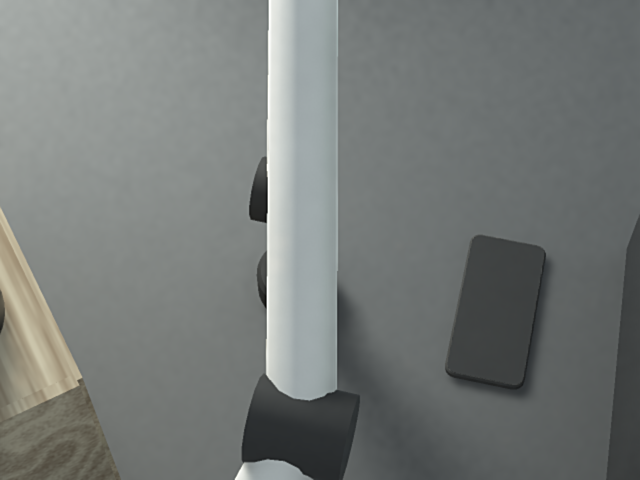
By my estimate, the phone at (496, 312) is 1226 millimeters from the camera.
Seen from the camera, of pixel (454, 368) and pixel (27, 328) the further one is pixel (454, 368).
The camera is separated from pixel (626, 415) by 1096 millimeters.
The estimated distance from pixel (454, 368) to the phone at (496, 312) is 68 millimeters.
The depth at pixel (637, 258) is 1181 millimeters.
